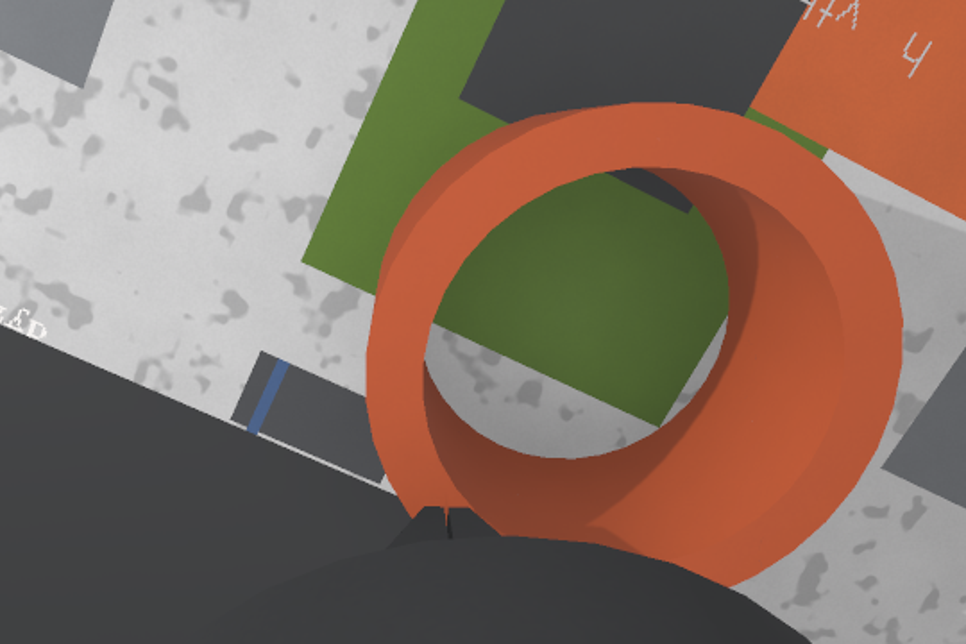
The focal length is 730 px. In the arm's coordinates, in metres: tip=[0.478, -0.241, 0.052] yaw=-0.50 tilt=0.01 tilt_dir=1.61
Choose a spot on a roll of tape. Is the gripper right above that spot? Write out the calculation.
Roll of tape: at (761, 390)
Spot straight below the gripper: (444, 530)
Gap right in the image ≈ 0.069 m
Gap up in the image ≈ 0.021 m
Image right, in the arm's axes = (cos(yaw), sin(yaw)) = (cos(-0.50), sin(-0.50)) = (0.878, -0.479)
Image up, in the arm's axes = (-sin(yaw), cos(yaw)) = (0.479, 0.878)
Move = gap right * image right + gap up * image up = 0.069 * (0.878, -0.479) + 0.021 * (0.479, 0.878) = (0.071, -0.015) m
Goal = tip + move = (0.478, -0.241) + (0.071, -0.015) = (0.549, -0.256) m
Length of the move = sqrt(0.071^2 + (-0.015)^2) = 0.073 m
Lined up (within 0.02 m)? 0.073 >= 0.02, so no
